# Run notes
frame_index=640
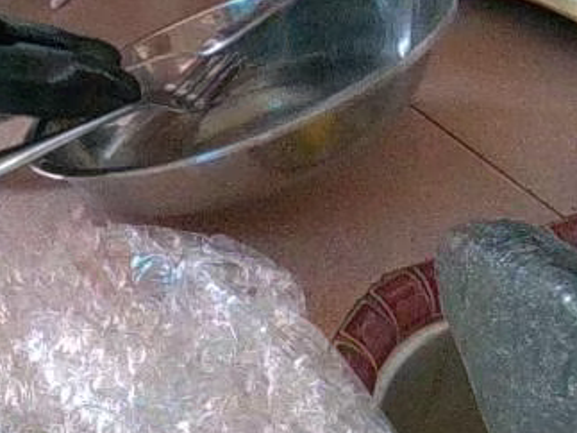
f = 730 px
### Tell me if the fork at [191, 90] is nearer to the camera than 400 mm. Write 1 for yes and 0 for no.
1

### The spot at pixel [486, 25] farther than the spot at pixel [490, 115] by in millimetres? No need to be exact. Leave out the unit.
81

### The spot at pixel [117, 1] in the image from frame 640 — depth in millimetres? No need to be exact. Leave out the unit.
442

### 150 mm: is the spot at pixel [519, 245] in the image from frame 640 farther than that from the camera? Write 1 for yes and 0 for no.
0

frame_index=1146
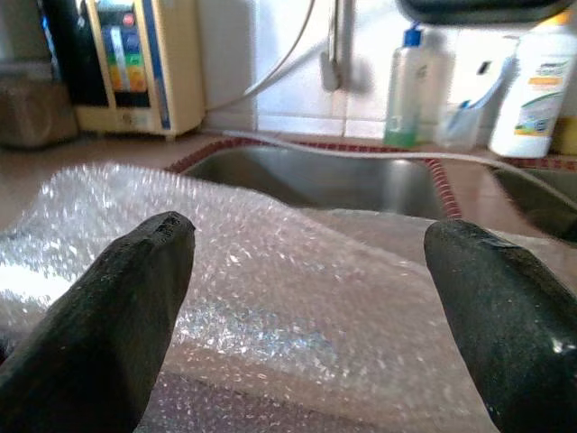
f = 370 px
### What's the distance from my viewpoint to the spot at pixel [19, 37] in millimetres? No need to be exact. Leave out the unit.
605

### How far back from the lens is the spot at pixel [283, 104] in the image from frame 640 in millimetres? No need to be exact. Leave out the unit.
320

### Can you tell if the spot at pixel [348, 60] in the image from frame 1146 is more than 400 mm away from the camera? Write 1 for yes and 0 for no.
1

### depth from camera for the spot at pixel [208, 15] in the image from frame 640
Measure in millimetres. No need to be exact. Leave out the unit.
327

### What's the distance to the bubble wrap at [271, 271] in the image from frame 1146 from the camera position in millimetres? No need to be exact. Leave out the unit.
276

